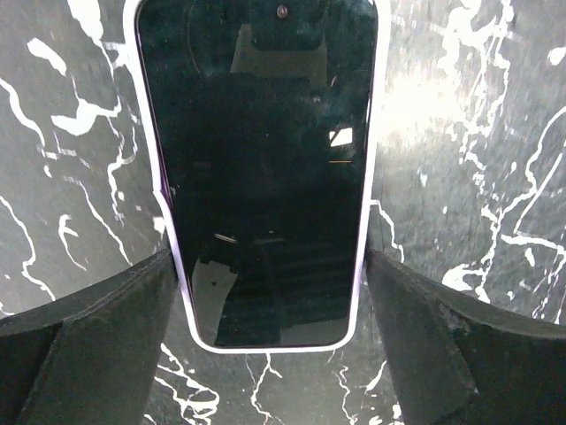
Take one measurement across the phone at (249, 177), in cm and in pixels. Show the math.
Physical span: about 8.0 cm
Endpoints: (152, 177), (372, 177)
Span in pixels = 372 - 152 = 220 px
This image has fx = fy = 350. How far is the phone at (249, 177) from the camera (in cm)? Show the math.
Depth = focal length * physical span / span in pixels = 350 * 8.0 / 220 = 12.7 cm
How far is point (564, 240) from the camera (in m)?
0.155
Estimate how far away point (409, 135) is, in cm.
12.6
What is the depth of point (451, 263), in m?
0.159
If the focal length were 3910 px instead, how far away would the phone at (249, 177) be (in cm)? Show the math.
Depth = focal length * physical span / span in pixels = 3910 * 8.0 / 220 = 142.2 cm
